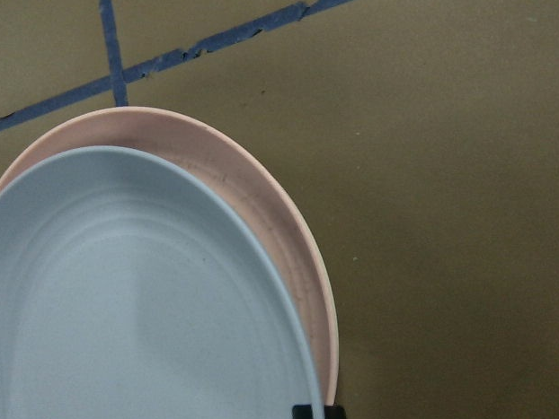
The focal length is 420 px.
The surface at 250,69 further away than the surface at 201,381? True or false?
True.
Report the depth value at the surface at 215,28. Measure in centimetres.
24.5
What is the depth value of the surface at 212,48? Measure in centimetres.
24.4
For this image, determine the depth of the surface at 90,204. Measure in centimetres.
20.3
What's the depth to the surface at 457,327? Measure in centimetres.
19.7
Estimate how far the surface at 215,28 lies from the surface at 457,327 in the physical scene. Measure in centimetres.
21.0
